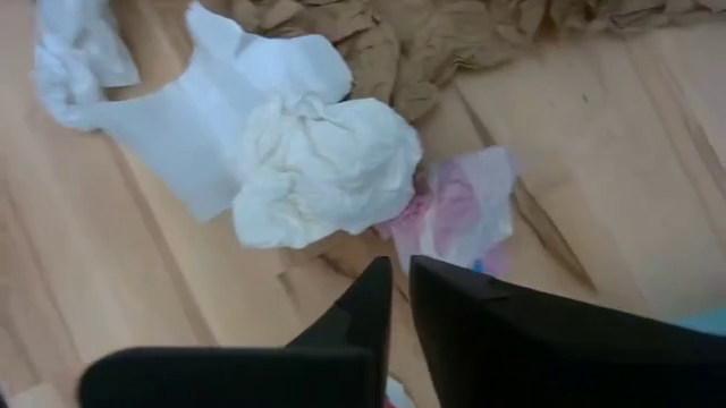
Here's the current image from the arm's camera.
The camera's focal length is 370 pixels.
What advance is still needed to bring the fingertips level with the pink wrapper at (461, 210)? 3.4 cm along the approach axis.
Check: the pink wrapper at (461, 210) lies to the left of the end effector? No.
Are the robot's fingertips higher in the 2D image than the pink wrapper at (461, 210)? No.
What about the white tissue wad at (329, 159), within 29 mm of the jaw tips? No.
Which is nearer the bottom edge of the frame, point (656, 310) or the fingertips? Point (656, 310) is closer to the bottom edge than the fingertips.
